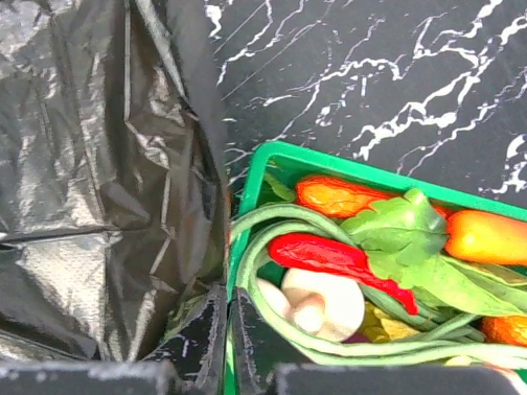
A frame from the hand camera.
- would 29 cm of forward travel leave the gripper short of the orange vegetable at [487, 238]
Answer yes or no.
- No.
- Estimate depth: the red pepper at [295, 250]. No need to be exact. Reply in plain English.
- The picture puts the red pepper at [295, 250] at a depth of 35 cm.
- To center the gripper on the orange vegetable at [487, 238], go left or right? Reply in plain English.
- To center on the orange vegetable at [487, 238], the arm must translate right.
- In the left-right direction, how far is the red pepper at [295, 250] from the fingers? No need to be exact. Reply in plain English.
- The off-center distance of the red pepper at [295, 250] from the gripper centerline is 5 cm to the right.
